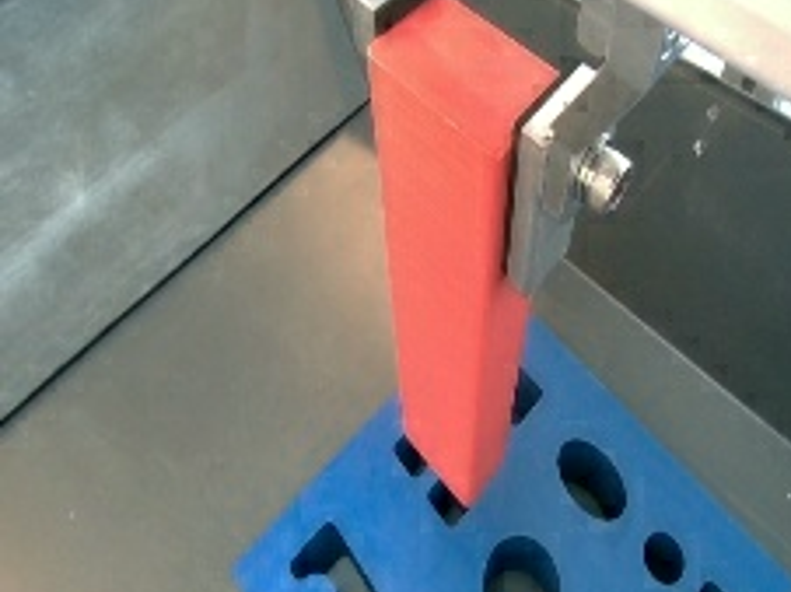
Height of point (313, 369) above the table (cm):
0
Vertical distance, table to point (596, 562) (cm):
5
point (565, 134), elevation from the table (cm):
29
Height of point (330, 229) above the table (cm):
0
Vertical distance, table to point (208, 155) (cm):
4
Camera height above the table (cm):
37
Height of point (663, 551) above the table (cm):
3
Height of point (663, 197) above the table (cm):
8
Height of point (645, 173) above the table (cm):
8
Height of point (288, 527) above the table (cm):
5
